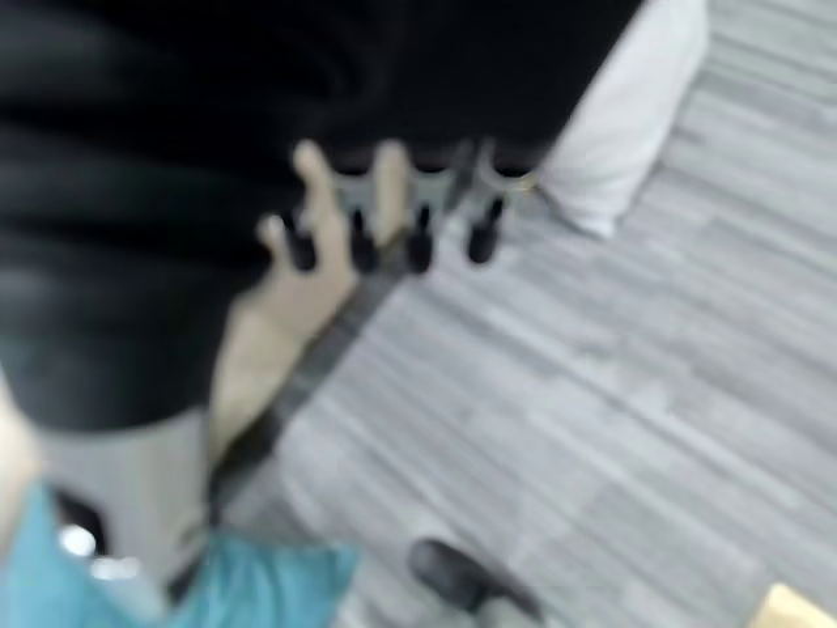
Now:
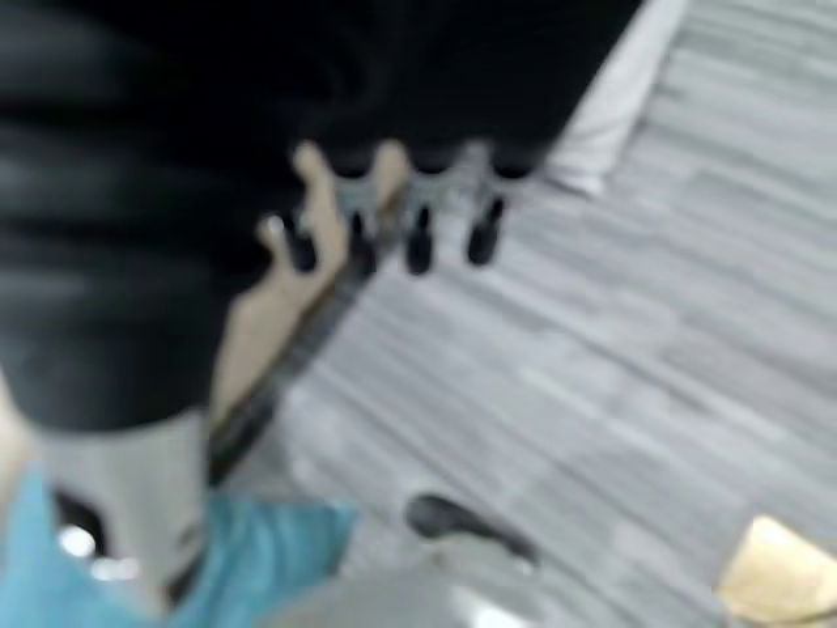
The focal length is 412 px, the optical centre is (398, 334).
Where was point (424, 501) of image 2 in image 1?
[428, 547]
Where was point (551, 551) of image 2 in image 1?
[558, 608]
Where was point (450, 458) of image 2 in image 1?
[453, 504]
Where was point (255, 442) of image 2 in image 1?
[255, 476]
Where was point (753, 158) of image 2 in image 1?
[770, 208]
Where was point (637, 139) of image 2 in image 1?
[652, 183]
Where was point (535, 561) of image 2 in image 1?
[541, 619]
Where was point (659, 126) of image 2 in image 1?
[675, 170]
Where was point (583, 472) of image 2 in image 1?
[590, 527]
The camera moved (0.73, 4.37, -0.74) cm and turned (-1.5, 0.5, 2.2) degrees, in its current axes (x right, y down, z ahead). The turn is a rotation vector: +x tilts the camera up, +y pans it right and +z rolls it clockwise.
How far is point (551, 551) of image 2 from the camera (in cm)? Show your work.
In image 1: (558, 608)
Lens distortion: small
With the camera's turn undone = (558, 608) rotated by (1.5, -0.5, -2.2) degrees = (561, 586)
Shift in y = 586 - 551 = 35 px
Pixels from centre = 586 - 334 = 252 px
Depth = (focal length * move down - pixels from centre * move ahead) / shift = (412 * 4.37 - 252 * (-0.74)) / 35 = (1800.44 - (-186.48)) / 35 = 1986.92 / 35 = 56.8 cm
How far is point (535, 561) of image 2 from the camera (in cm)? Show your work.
In image 1: (541, 619)
Lens distortion: small
With the camera's turn undone = (541, 619) rotated by (1.5, -0.5, -2.2) degrees = (545, 597)
Shift in y = 597 - 561 = 36 px
Pixels from centre = 597 - 334 = 263 px
Depth = (focal length * move down - pixels from centre * move ahead) / shift = (412 * 4.37 - 263 * (-0.74)) / 36 = (1800.44 - (-194.62)) / 36 = 1995.06 / 36 = 55.4 cm
